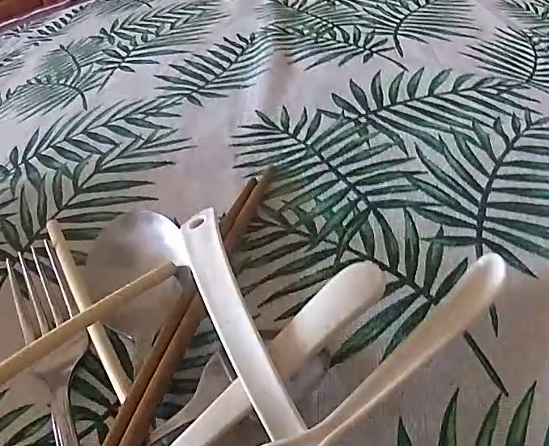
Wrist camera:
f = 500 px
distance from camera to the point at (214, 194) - 8.8 inches
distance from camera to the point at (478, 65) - 11.6 inches
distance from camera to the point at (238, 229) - 7.8 inches
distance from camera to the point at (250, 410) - 4.8 inches
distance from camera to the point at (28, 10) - 45.5 inches
